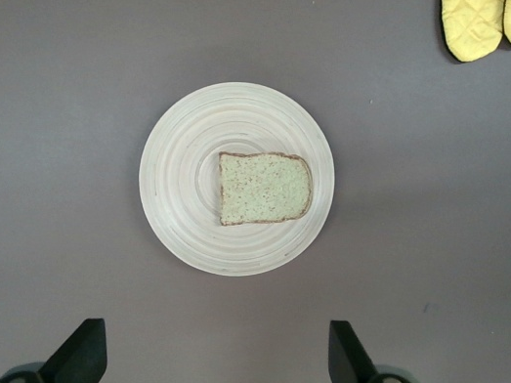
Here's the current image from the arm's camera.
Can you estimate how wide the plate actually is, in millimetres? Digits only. 304
